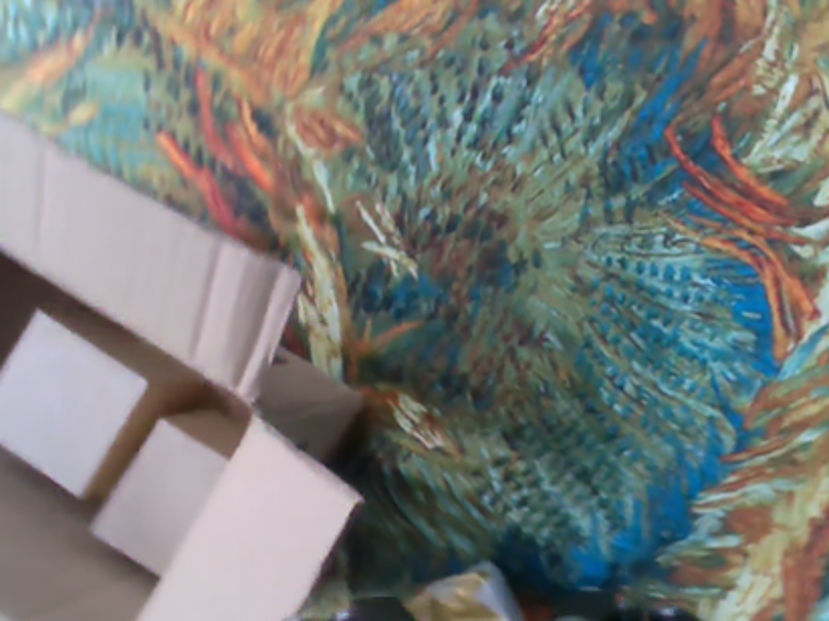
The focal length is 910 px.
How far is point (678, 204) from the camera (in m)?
0.43
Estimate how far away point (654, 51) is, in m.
0.44
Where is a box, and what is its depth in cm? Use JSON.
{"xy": [152, 511], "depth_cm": 38.3}
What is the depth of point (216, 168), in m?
0.46
